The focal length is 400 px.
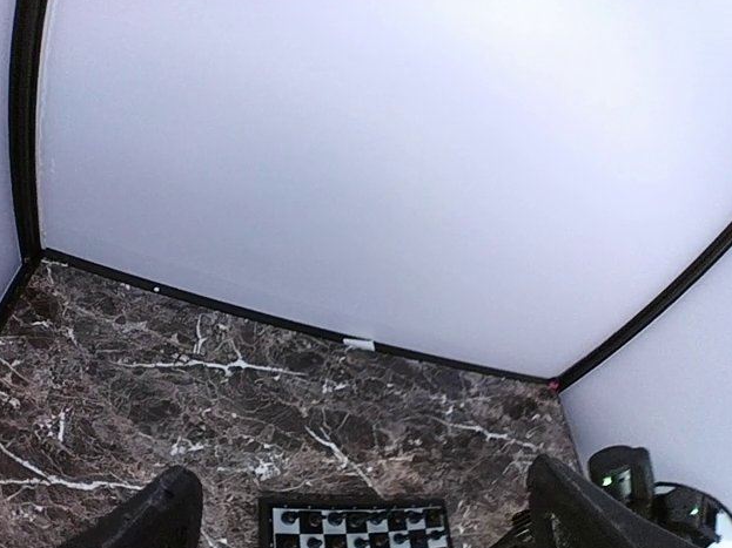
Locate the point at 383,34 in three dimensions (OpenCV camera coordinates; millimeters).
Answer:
(20, -256, 380)

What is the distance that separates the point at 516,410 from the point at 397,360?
0.302 metres

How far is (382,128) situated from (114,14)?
0.345m

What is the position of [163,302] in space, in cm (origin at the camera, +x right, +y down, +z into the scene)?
(-31.0, 4.3, 56.5)

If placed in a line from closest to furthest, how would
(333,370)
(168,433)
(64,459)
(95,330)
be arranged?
(64,459) < (168,433) < (95,330) < (333,370)

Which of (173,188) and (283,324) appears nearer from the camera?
(173,188)

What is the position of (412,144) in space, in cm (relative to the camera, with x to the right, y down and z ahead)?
(5.9, -16.0, 48.2)

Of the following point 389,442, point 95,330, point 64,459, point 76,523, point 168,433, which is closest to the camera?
point 76,523

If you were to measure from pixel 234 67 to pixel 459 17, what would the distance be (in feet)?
0.829

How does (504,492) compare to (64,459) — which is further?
(504,492)

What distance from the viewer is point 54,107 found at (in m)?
0.372

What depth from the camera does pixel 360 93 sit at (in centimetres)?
42.8

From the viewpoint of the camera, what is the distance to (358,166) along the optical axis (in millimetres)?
497

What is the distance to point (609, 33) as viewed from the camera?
37.5cm

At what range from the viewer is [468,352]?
819 mm

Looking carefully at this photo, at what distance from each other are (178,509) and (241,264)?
1.766 ft

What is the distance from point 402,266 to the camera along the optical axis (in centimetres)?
62.6

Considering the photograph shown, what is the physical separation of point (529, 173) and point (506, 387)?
49.7cm

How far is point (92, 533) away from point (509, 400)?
0.856 meters

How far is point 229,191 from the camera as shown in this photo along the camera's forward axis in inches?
19.72

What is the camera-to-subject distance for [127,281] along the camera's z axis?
1.817 feet

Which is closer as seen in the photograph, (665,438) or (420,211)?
(420,211)

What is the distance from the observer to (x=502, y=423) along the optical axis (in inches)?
29.15
